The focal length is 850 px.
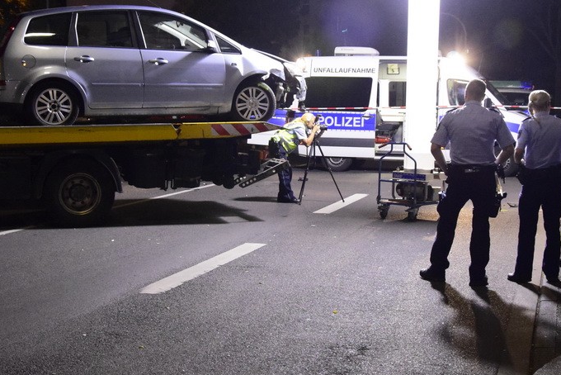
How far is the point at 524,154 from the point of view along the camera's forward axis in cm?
741

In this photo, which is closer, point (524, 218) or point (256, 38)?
point (524, 218)

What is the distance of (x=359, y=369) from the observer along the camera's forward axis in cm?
503

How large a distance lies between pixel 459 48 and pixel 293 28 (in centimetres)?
1245

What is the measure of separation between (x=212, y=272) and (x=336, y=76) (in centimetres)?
1220

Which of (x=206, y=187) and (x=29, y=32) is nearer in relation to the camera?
(x=29, y=32)

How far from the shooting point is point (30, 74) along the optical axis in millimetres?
9947

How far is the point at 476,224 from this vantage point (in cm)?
733

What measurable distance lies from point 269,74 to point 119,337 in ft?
20.8

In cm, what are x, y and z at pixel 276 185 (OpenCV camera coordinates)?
(-7, -4, 1580)

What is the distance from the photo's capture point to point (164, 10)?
10934 mm

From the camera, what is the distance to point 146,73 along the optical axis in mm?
10520

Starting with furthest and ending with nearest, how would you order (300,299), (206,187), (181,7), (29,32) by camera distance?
(181,7) > (206,187) > (29,32) > (300,299)

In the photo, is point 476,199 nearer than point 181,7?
Yes

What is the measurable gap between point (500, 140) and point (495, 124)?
143 millimetres

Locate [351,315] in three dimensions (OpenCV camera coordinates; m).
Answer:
(0.52, 0.94, 6.29)

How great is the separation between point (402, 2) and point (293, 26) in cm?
826

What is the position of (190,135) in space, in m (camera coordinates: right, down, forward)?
(-1.16, -0.66, 10.91)

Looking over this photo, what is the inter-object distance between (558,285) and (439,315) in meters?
1.50

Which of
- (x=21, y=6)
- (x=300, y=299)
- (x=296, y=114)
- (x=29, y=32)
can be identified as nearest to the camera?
(x=300, y=299)

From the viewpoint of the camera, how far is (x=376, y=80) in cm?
1904

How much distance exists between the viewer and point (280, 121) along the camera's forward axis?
62.6 feet

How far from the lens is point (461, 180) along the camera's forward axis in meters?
7.29
